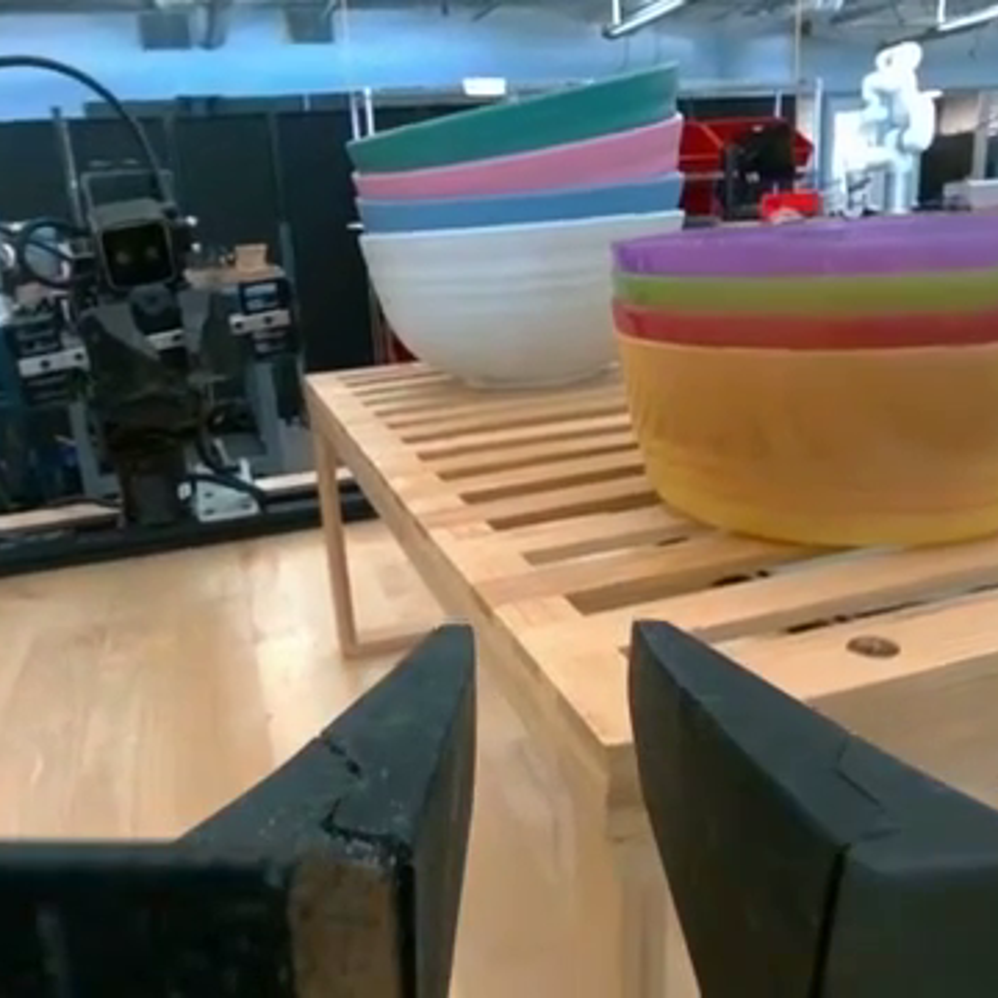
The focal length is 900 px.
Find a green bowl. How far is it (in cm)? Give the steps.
Position in the image: (627, 101)
Opposite edges: (356, 163), (675, 91)
Size in pixels = sqrt((675 - 356)^2 + (163 - 91)^2) = 327 px
Physical size: about 13.0 cm
Distance from the camera = focal length * physical size / size in pixels = 900 * 13.0 / 327 = 35.8 cm
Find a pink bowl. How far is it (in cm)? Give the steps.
Position in the image: (619, 156)
Opposite edges: (385, 199), (676, 144)
Size in pixels = sqrt((676 - 385)^2 + (199 - 144)^2) = 296 px
Physical size: about 12.0 cm
Distance from the camera = focal length * physical size / size in pixels = 900 * 12.0 / 296 = 36.5 cm
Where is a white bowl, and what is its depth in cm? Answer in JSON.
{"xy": [492, 292], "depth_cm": 34.4}
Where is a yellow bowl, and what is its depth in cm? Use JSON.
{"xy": [841, 447], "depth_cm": 19.3}
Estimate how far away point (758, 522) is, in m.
0.214
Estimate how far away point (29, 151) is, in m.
4.293
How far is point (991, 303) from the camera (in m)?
0.174
